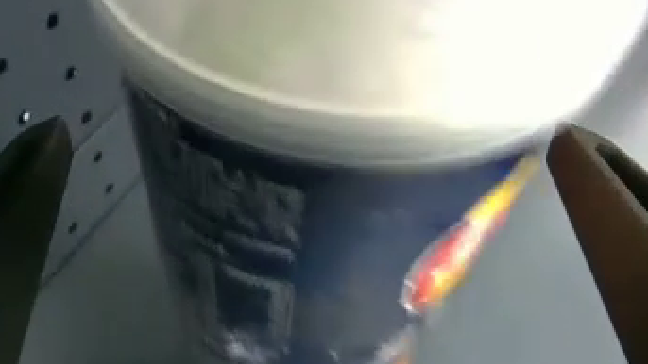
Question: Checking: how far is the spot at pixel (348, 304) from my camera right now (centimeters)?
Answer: 11.0

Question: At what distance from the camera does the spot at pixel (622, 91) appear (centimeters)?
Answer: 35.4

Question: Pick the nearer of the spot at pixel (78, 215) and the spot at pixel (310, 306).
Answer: spot at pixel (310, 306)

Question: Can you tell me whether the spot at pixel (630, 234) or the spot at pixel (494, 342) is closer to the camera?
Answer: spot at pixel (630, 234)

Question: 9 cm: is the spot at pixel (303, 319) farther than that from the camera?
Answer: Yes.

